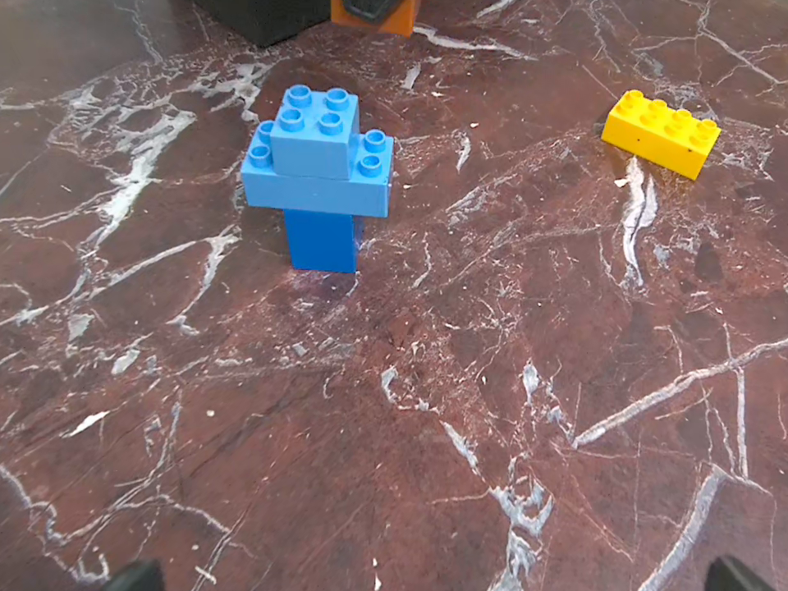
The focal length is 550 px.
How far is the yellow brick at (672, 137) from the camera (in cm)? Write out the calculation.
Actual span ~ 6.4 cm
Opposite edges: (611, 111), (709, 154)
Span in the image = sqrt((709 - 611)**2 + (154 - 111)**2) = 107 px
Depth = focal length * actual span / span in the image = 550 * 6.4 / 107 = 32.9 cm
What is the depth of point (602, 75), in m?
0.420
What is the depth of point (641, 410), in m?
0.243
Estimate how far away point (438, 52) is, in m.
0.426
